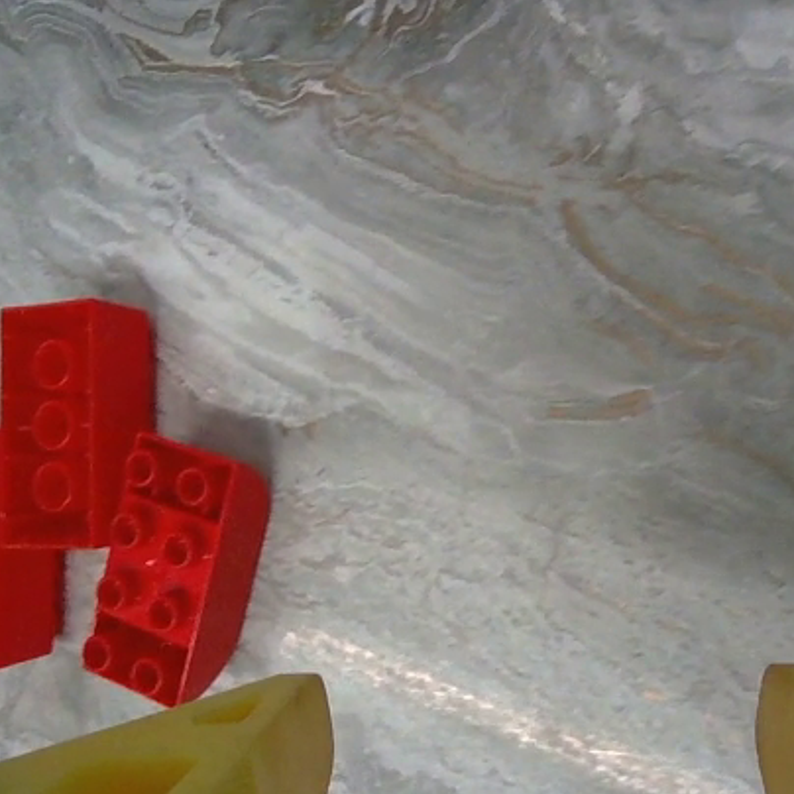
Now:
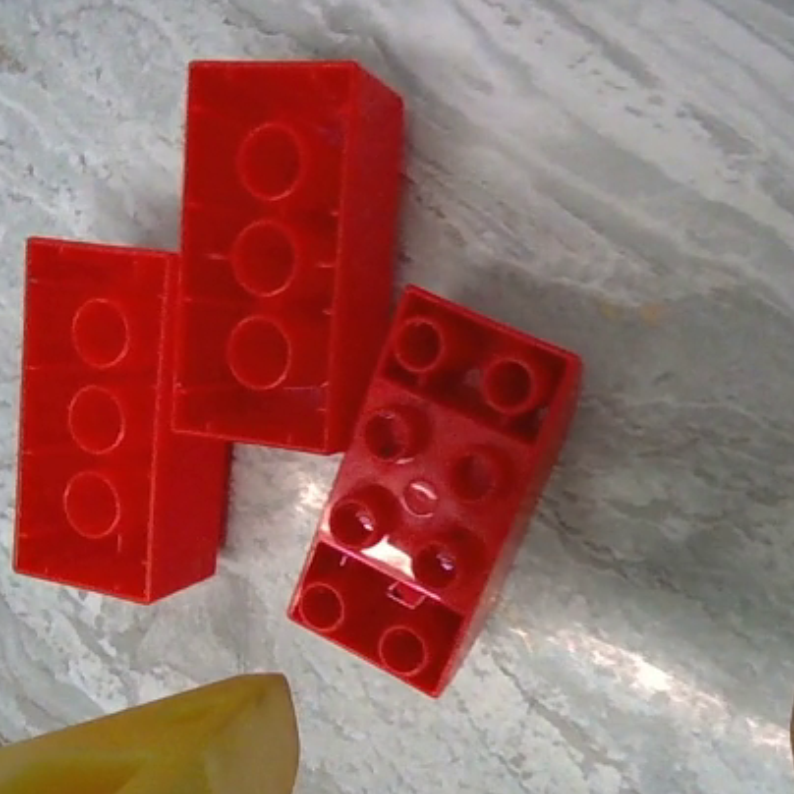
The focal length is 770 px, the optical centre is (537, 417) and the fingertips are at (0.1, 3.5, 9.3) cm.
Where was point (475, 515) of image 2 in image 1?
[184, 576]
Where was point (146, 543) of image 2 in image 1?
out of view
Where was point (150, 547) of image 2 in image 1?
out of view
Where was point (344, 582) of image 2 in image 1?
[109, 635]
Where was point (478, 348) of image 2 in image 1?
[175, 466]
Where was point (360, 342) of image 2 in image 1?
[115, 471]
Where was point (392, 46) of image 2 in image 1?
[145, 277]
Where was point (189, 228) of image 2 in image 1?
[6, 412]
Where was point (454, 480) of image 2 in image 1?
[169, 554]
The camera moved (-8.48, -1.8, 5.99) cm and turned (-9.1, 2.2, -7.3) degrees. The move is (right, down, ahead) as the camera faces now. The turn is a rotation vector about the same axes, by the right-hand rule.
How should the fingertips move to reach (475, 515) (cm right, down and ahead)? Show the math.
In image 1: (184, 576)
Lens distortion: small
Without the rotation = (184, 576) rotated by (9.1, -2.2, 7.3) degrees = (144, 406)
Disparity in x = 144 - 475 = -331 px
Pixels from centre = 144 - 537 = -393 px
Depth = (focal length * move right - pixels from centre * move ahead) / disparity = (770 * (-8.48) - (-393) * 5.99) / (-331) = (-6529.6 - (-2354.07)) / (-331) = -4175.53 / (-331) = 12.6 cm
Right of the camera = (x - centre x) * depth / focal length = (475 - 537) * 12.6 / 770 = -1.0 cm
Down from the camera = (y - centre y) * depth / focal length = (515 - 417) * 12.6 / 770 = 1.6 cm
Offset = (right, down, depth) - fingertips = (-1.0, 1.6, 12.6) - (0.1, 3.5, 9.3) = (-1.1, -1.9, 3.3) cm
Between the fingers? no
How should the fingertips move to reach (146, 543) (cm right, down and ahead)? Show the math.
In image 1: out of view, so can't triangulate
Depth ~ 14.4 cm
Right of the camera = (x - centre x) * depth / focal length = (146 - 537) * 14.4 / 770 = -7.3 cm
Down from the camera = (y - centre y) * depth / focal length = (543 - 417) * 14.4 / 770 = 2.4 cm
Offset = (right, down, depth) - fingertips = (-7.3, 2.4, 14.4) - (0.1, 3.5, 9.3) = (-7.4, -1.1, 5.1) cm
Between the fingers? no
